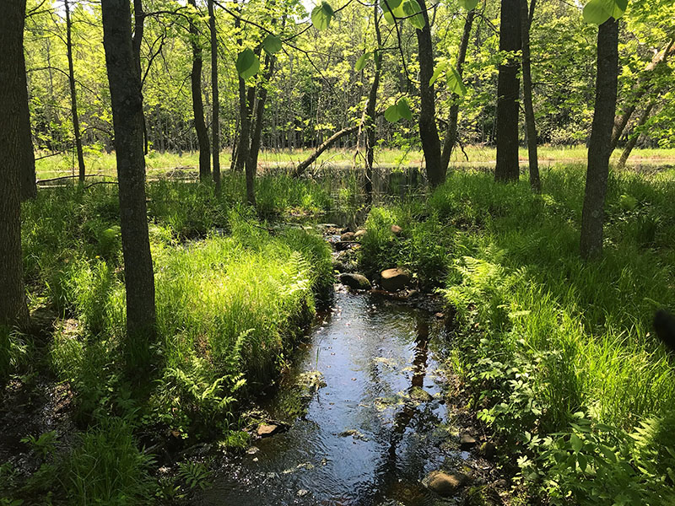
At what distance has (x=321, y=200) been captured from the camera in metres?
13.9

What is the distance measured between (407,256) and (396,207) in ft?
8.20

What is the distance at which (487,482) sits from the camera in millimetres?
3260

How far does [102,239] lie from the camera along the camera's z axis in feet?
21.1

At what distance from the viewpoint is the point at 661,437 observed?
2482 mm

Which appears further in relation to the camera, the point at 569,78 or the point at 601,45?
the point at 569,78

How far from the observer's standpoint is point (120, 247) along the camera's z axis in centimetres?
645

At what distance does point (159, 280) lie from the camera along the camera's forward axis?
5.24 metres

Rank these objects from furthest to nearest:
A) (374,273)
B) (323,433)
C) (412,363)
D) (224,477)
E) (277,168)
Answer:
1. (277,168)
2. (374,273)
3. (412,363)
4. (323,433)
5. (224,477)

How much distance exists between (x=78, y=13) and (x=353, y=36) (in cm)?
2701

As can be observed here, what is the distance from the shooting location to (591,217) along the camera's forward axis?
16.4ft

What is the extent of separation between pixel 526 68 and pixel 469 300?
626cm

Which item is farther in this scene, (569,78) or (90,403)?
(569,78)

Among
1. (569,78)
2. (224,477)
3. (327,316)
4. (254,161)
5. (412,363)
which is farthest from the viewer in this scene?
(254,161)

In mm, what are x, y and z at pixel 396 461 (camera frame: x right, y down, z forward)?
(526, 1847, 3645)

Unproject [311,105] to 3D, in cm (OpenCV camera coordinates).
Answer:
(-250, -1430, 4003)

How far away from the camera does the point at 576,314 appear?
4168 millimetres

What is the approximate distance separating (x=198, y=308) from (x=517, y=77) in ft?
31.6

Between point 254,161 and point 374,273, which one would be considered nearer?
point 374,273

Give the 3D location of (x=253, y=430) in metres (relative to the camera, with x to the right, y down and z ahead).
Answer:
(-0.81, 1.72, 4.00)

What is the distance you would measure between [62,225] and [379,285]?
18.5 feet

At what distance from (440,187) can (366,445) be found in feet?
25.9

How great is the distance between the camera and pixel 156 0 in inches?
424
